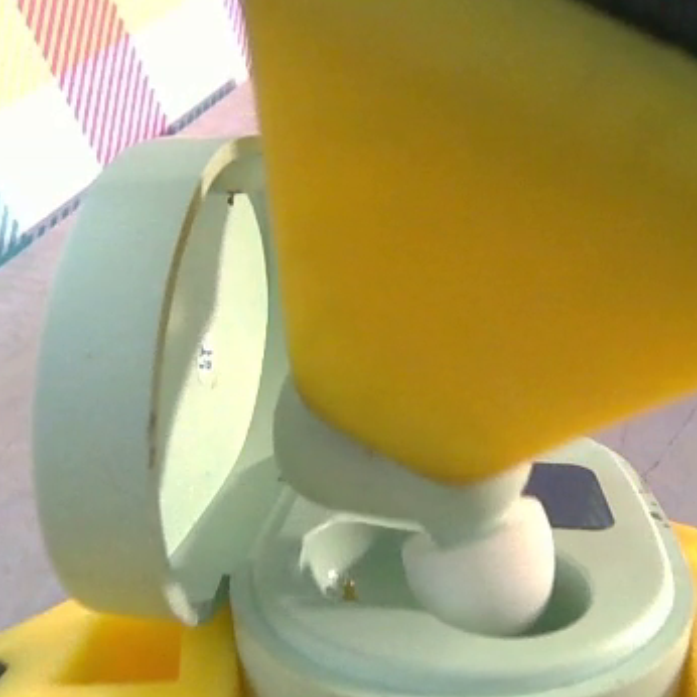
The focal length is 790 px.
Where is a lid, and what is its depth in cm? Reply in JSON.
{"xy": [164, 365], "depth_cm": 5.7}
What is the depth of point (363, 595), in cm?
6.6
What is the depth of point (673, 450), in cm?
31.2
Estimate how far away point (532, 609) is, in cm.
6.5
